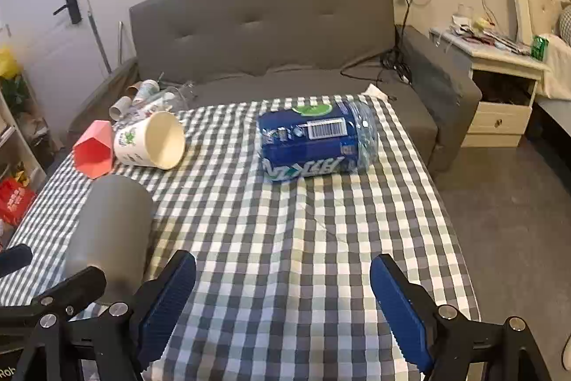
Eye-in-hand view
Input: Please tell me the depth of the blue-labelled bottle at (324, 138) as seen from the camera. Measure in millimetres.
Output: Roughly 242 mm.
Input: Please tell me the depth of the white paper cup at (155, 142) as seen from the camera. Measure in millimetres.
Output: Roughly 300 mm.
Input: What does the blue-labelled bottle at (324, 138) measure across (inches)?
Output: About 2.7 in.
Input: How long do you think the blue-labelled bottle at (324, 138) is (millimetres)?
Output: It comes to about 108 mm.
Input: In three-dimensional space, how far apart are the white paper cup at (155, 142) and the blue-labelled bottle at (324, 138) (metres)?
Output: The distance is about 0.200 m.
